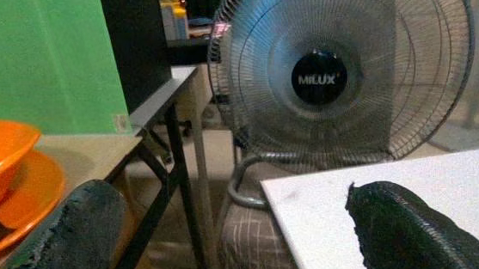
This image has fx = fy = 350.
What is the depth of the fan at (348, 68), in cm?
59.5
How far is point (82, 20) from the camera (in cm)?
45.4
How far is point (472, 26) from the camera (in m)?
0.527
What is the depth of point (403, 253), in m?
0.075
